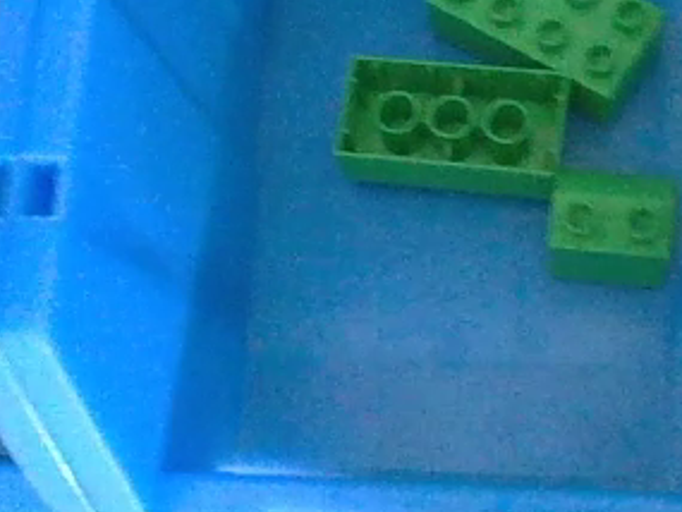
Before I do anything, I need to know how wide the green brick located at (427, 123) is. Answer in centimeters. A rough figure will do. 4 cm
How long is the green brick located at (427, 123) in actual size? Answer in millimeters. 65 mm
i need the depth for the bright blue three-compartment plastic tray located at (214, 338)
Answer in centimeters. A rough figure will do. 26 cm
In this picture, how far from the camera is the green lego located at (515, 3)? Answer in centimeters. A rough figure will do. 27 cm
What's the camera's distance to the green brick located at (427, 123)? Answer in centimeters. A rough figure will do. 27 cm
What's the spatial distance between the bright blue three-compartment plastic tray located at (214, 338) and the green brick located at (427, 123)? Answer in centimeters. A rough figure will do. 9 cm
